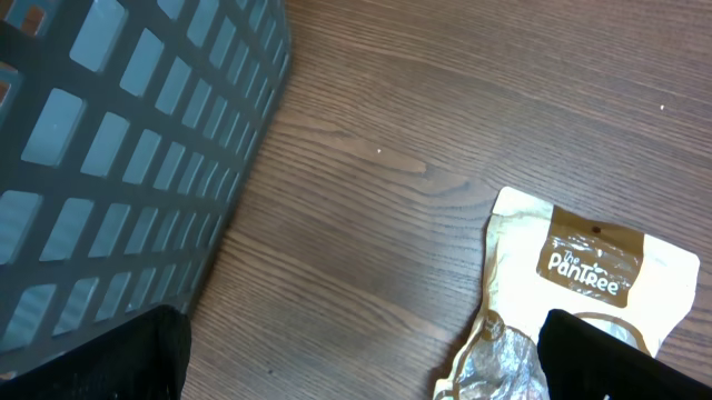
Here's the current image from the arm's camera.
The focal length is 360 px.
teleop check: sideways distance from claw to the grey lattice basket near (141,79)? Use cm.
Left 8.9 cm.
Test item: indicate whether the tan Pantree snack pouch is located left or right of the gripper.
Right.
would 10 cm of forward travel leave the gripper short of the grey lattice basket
No.
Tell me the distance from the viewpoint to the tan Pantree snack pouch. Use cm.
27.4 cm.
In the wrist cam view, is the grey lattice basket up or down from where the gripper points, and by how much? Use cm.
Up 5.2 cm.
